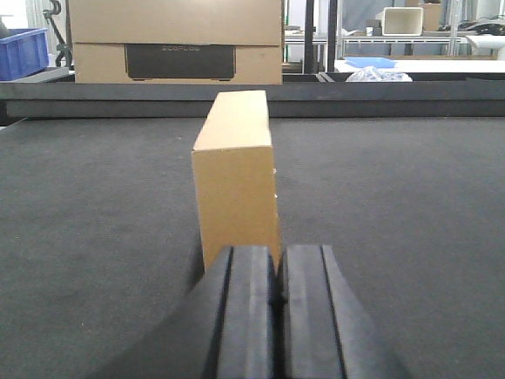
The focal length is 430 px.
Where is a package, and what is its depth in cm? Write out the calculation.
Position in the image: (237, 184)
Edges: (195, 182), (274, 177)
Size in the image = √((274 − 195)² + (182 − 177)²) = 79 px
Real size ≈ 5.3 cm
Distance = focal length × real size ÷ size in the image = 430 × 5.3 ÷ 79 = 28.8 cm
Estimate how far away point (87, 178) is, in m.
0.630
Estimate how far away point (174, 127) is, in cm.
91.0
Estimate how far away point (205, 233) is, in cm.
30.4
